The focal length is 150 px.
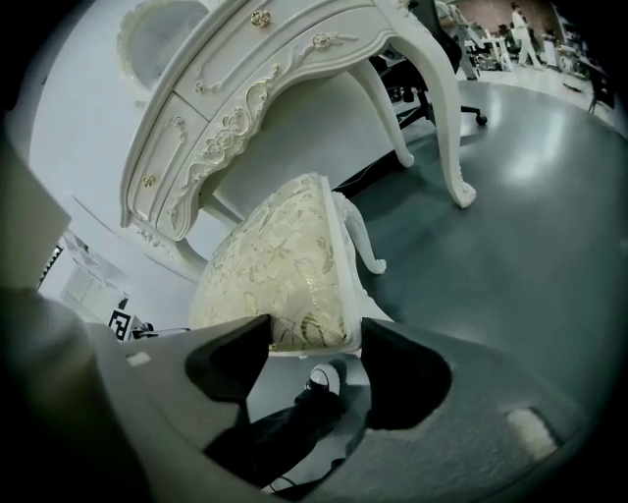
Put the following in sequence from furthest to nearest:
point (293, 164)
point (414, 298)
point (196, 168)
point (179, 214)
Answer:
point (293, 164)
point (414, 298)
point (179, 214)
point (196, 168)

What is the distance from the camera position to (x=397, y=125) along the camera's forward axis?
47.0 cm

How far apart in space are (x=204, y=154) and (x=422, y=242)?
67.3 centimetres

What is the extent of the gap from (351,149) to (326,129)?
15.7 cm

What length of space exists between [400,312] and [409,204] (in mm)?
431

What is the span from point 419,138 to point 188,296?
7.431ft

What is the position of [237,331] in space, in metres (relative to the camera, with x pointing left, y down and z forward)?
(0.037, 0.040, 0.061)

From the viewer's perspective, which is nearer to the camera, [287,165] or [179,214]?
[179,214]

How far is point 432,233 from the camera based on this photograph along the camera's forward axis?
1.460ft

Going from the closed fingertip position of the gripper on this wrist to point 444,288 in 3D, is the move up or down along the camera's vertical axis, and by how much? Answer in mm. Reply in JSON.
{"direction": "down", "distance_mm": 66}

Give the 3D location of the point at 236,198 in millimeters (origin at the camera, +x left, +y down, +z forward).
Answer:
(431, -270, 742)

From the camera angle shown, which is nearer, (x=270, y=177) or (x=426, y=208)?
(x=426, y=208)

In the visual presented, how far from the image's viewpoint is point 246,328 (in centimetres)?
6.6

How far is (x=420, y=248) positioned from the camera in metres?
0.455

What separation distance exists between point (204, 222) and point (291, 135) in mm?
732

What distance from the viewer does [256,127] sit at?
23.1 cm

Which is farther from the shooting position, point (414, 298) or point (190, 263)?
point (190, 263)

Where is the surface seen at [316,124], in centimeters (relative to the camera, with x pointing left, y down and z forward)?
(-0.5, -53.1, 53.1)

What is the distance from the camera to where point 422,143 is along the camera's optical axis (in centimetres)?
64.4

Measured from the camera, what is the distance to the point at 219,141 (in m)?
0.230

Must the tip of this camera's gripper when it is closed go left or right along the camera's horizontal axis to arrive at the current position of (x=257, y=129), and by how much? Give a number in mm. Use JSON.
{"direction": "left", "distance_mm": 107}

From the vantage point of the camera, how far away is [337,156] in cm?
64.9

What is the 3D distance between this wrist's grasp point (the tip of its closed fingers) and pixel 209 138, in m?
0.364

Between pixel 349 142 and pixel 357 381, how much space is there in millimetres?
944

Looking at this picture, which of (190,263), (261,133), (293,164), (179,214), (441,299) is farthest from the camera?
(293,164)

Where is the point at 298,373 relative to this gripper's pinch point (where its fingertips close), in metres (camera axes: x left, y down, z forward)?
(0.064, 0.492, 0.424)

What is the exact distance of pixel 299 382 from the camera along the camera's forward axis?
0.506m
